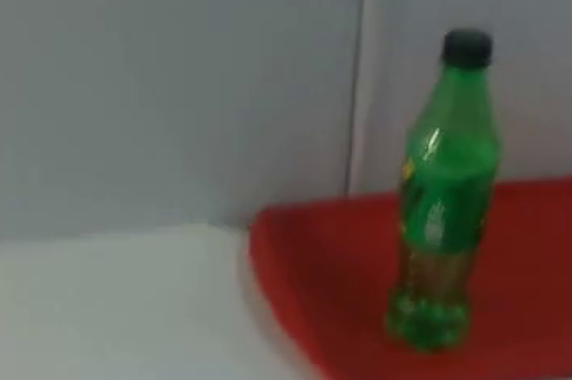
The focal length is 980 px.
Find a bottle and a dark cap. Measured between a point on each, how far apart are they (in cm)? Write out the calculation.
Bottle: at (452, 147), depth ≈ 62.9 cm
Dark cap: at (467, 45), depth ≈ 60.5 cm
Difference across the image ≈ 6.0 cm
Depth difference = 62.9 − 60.5 = 2.4 cm
Straight-line distance = √(difference across the image² + depth difference²) = √(6.0² + 2.4²) = 6.5 cm
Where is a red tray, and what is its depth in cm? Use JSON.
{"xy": [569, 280], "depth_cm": 79.6}
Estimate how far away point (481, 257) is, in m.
0.826
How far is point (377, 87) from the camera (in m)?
0.832
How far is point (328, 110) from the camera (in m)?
0.837
